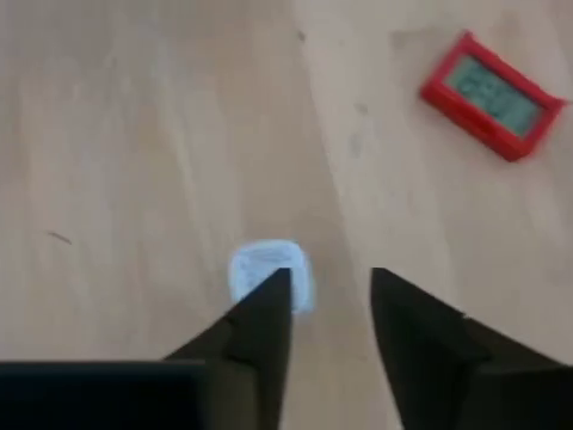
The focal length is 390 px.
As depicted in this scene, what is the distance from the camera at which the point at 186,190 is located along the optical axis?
186mm

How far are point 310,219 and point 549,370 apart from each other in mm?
148

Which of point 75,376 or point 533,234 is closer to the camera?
point 75,376

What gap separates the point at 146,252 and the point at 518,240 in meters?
0.181

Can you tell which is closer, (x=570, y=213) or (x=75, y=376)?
(x=75, y=376)

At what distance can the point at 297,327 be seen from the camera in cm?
17.8

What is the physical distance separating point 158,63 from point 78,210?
0.082m

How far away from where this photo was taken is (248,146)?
7.50 inches

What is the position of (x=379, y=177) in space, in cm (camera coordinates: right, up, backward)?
(4.6, 1.9, -19.1)

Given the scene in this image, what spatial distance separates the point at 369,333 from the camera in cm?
17.9

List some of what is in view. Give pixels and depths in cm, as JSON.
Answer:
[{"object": "adapter", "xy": [259, 260], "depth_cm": 18.0}]

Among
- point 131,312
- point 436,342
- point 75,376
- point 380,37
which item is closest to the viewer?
point 75,376

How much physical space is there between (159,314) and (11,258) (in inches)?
2.86

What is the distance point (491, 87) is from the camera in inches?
7.39

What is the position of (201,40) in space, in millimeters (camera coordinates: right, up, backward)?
(-44, 90, -198)

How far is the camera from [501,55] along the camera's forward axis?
0.672 feet

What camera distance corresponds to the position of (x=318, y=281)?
0.182 m

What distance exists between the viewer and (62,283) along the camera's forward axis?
176mm
